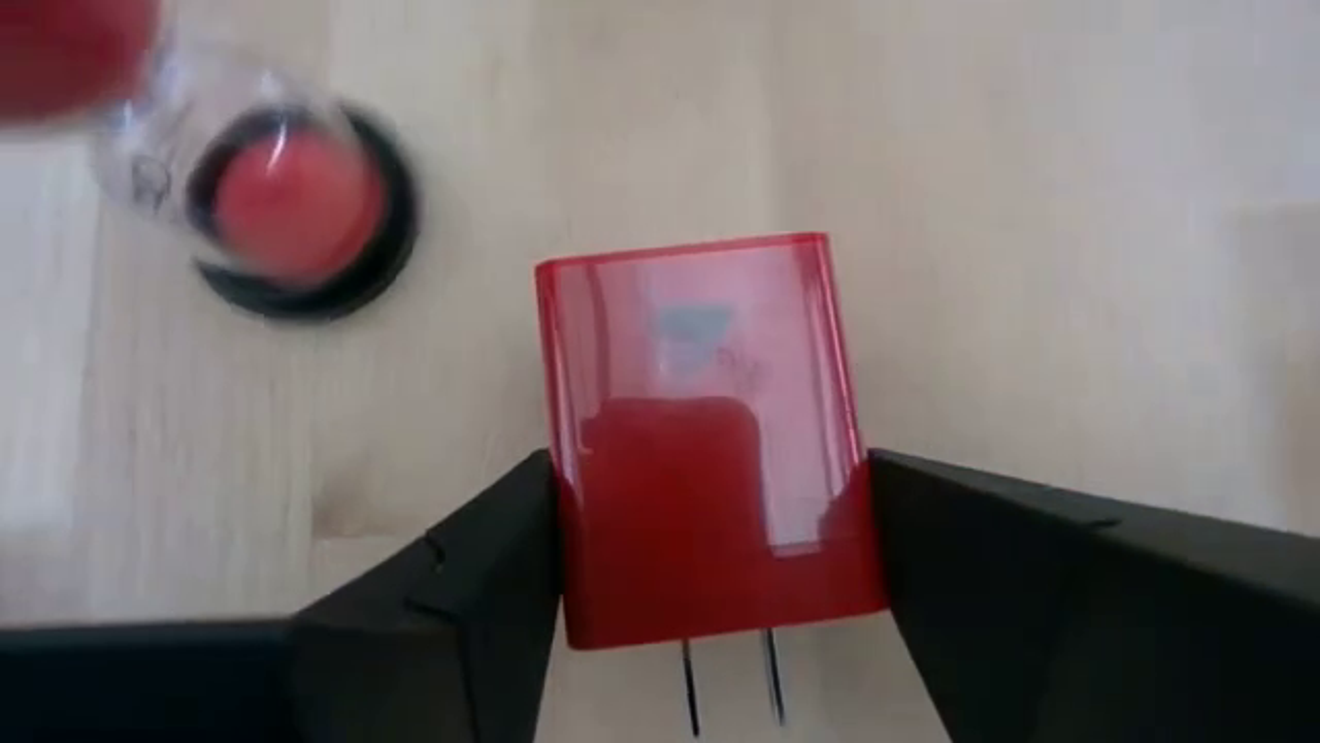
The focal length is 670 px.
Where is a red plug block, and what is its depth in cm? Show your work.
Location: (706, 436)
Edges: (689, 246), (729, 632)
Span in pixels = √((729 - 689)² + (632 - 246)²) = 388 px
Physical span ≈ 5.5 cm
Distance from the camera = focal length × physical span / span in pixels = 670 × 5.5 / 388 = 9.5 cm
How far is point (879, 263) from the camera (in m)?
0.137
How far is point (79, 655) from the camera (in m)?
0.034
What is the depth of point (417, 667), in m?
0.052
